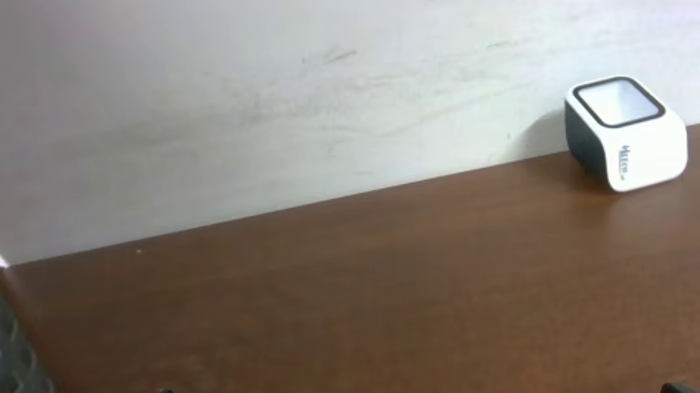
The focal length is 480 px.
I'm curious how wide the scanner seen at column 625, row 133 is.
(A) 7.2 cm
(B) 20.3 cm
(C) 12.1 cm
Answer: C
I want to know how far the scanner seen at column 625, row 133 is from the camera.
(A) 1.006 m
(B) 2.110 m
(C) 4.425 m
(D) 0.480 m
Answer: D
